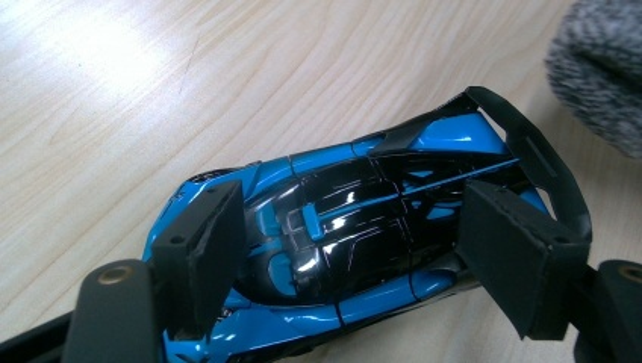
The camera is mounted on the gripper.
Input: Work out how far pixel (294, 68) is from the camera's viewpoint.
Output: 17.7 centimeters
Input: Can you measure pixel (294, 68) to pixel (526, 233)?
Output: 14.3 centimeters
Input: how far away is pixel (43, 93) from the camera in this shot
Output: 16.7 centimeters
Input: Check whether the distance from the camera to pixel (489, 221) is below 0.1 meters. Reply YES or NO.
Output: YES
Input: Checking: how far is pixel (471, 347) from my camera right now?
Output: 11.6 centimeters
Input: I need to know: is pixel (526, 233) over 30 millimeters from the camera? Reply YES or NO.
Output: YES
